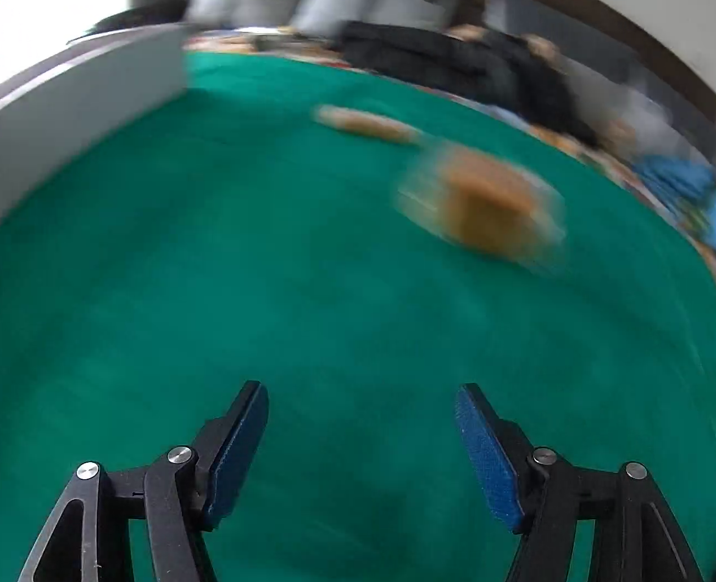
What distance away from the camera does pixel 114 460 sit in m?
0.102

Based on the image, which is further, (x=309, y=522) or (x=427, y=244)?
(x=427, y=244)

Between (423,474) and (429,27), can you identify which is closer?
(423,474)

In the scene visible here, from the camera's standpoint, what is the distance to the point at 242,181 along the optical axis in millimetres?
229

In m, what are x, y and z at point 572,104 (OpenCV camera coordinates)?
(0.631, -0.555, 0.741)

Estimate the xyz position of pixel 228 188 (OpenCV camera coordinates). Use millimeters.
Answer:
(-92, -74, 222)

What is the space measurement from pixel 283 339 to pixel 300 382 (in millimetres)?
23

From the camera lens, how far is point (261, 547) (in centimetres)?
9.6

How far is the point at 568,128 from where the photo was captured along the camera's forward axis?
2.523 ft

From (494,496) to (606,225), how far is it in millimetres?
361

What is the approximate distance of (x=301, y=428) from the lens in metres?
0.130

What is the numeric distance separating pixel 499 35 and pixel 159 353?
105.8 cm

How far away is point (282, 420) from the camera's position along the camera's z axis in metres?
0.131

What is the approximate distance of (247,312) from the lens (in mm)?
161

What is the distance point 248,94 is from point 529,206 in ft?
1.124

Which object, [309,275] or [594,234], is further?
[594,234]

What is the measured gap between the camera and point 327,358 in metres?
0.153

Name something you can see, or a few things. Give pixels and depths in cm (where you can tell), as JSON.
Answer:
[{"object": "cake", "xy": [489, 205], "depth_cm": 21.4}, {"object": "bar", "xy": [363, 122], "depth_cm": 30.8}, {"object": "box wall", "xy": [33, 144]}]
